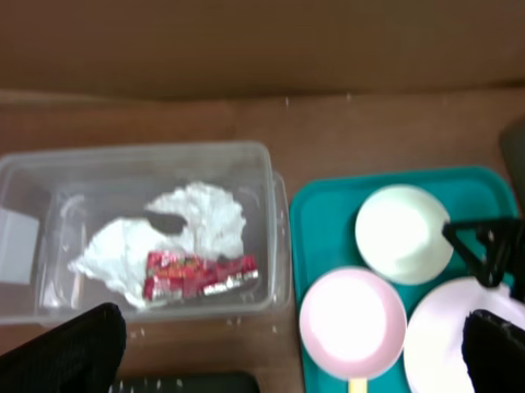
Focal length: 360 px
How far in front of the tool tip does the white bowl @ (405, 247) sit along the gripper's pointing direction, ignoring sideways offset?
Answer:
32.0 centimetres forward.
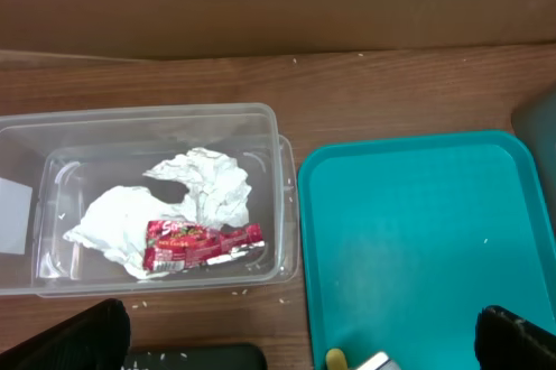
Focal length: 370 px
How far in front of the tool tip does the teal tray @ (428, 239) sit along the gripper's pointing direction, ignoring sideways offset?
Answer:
30.9 centimetres forward.
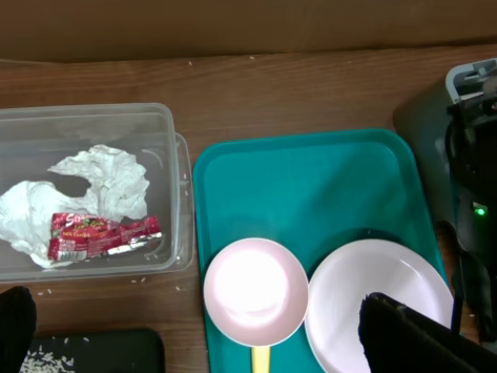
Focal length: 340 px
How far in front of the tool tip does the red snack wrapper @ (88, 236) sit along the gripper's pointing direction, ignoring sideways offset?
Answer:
28.0 centimetres forward.
